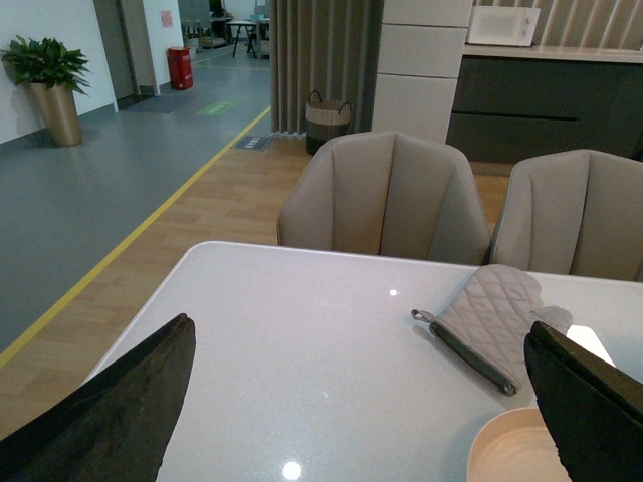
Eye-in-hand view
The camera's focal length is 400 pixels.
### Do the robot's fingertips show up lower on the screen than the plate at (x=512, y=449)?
No.

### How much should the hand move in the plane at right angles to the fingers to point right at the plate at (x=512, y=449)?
19.8 cm to the right and 33.4 cm down.

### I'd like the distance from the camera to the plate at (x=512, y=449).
42.8 cm.

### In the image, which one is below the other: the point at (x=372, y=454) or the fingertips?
The point at (x=372, y=454).

